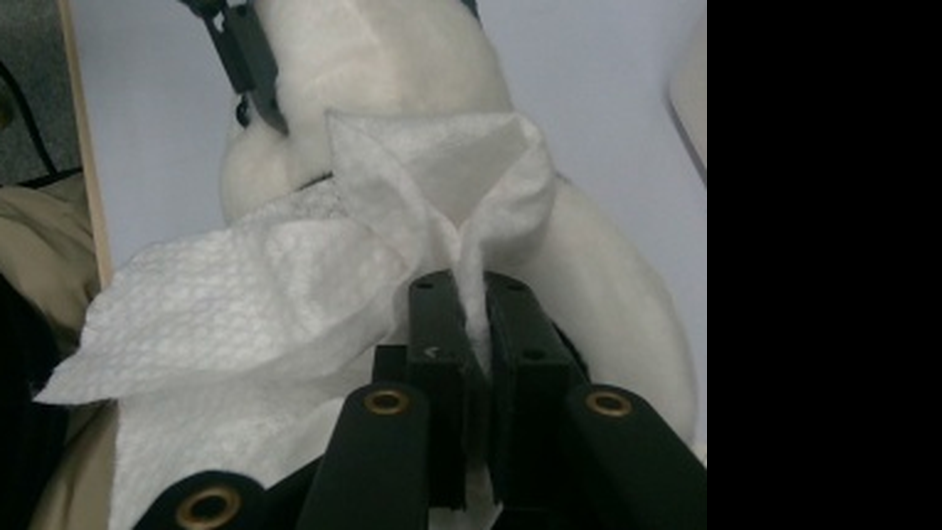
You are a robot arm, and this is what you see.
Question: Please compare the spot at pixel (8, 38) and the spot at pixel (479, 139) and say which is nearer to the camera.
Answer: spot at pixel (479, 139)

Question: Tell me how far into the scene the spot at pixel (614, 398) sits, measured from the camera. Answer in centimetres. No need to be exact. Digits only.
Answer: 7

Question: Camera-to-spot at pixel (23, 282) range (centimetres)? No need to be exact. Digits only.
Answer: 39

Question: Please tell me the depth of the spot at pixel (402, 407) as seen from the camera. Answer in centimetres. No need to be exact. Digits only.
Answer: 7

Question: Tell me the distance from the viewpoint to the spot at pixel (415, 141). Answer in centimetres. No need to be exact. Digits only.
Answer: 12

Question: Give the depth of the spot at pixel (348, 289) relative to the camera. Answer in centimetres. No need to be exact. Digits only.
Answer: 12

